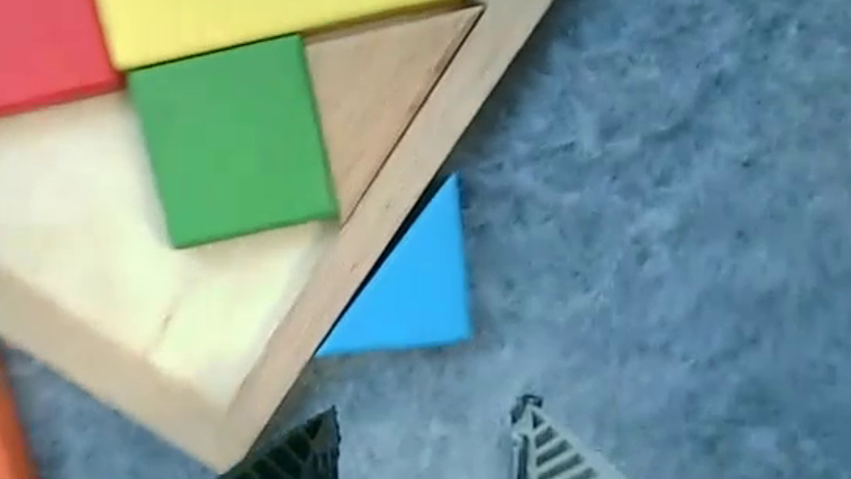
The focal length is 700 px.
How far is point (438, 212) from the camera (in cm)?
14.5
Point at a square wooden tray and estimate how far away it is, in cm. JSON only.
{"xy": [490, 43], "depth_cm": 13.7}
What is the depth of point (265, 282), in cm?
15.4
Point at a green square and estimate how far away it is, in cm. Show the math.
Position in the image: (233, 135)
Opposite edges: (212, 53), (252, 231)
Span in the image = √((252 − 212)² + (231 − 53)²) = 182 px
Physical span ≈ 3.6 cm
Depth = focal length × physical span / span in the image = 700 × 3.6 / 182 = 13.8 cm
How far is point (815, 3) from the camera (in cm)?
13.5
